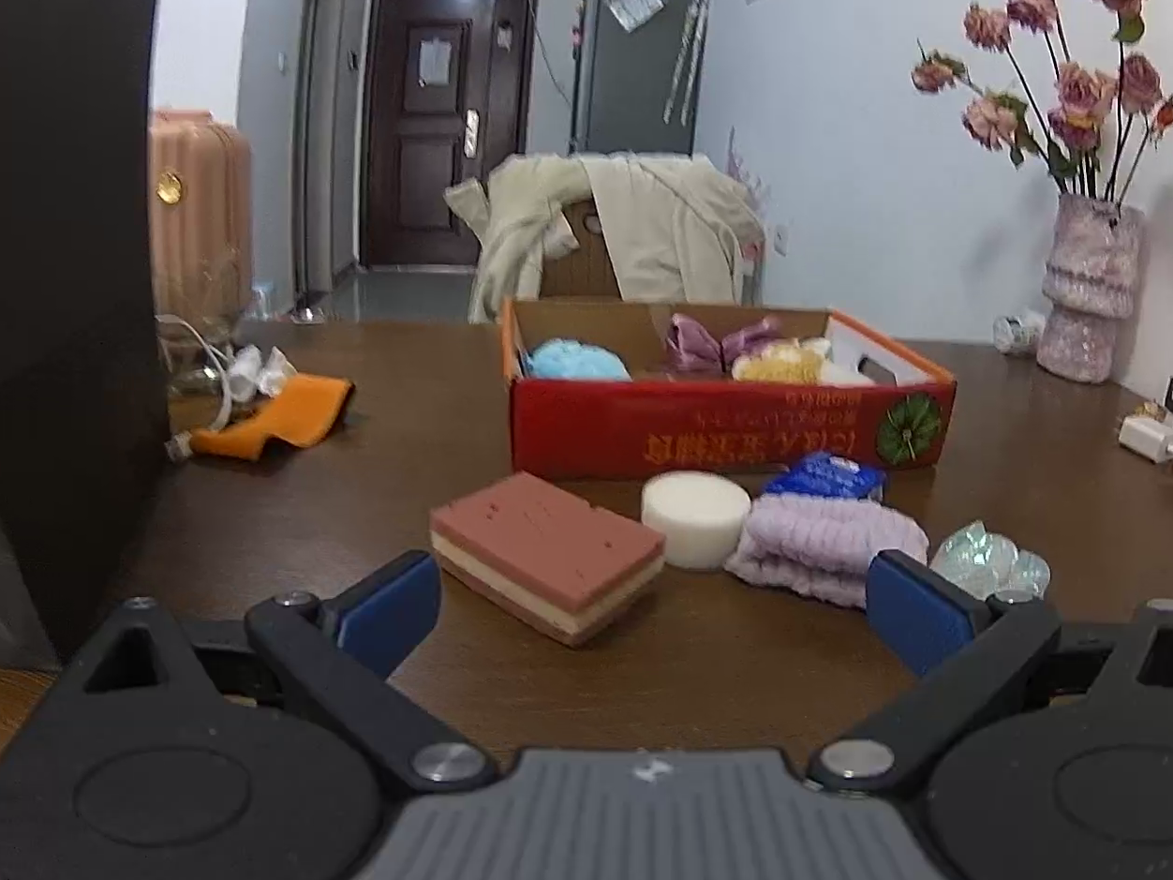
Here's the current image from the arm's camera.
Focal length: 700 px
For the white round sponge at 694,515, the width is 5.5 centimeters.
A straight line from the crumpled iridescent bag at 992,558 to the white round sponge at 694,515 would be 15.3 centimeters long.
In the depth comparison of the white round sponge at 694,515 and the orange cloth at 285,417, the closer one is the white round sponge.
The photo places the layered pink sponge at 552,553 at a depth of 31.1 centimeters.
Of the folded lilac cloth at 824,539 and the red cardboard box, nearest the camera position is the folded lilac cloth.
